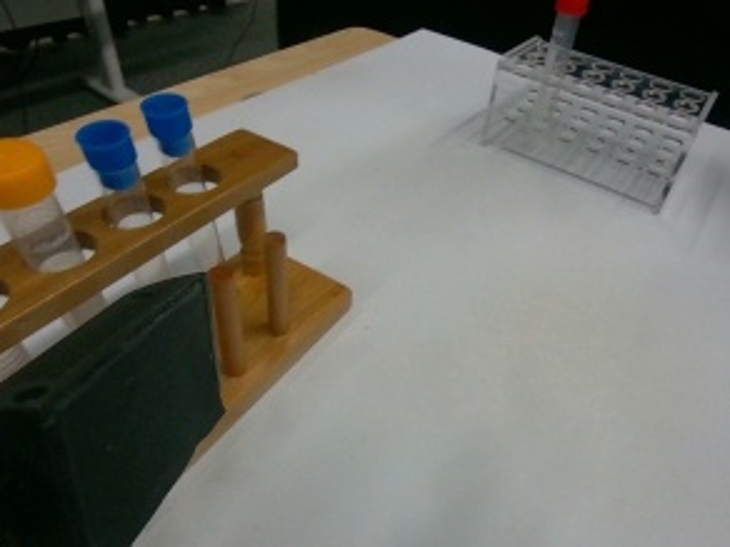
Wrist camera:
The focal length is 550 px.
In camera-relative terms, what left/right, up/down and forward/back movement carries the blue cap @ <163, 106> to the position of the wooden tube rack @ <246, 161>? Answer in mm.
Right 15 mm, then down 11 mm, then forward 44 mm
Which side of the image would the blue cap @ <163, 106> move toward on its way to the orange cap @ <6, 168>, the left or the right?
Left
In camera depth, does carrying the orange cap @ <6, 168> to the wooden tube rack @ <246, 161> take it farther from the lens or closer to the lens?
Farther
is the blue cap @ <163, 106> less than 31 mm across
Yep
